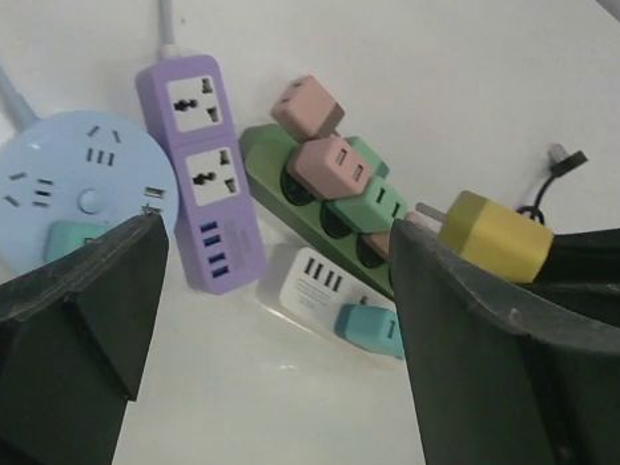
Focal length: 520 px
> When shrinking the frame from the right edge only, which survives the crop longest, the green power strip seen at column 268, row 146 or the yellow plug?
the green power strip
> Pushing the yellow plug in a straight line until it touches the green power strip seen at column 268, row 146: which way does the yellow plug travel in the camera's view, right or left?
left
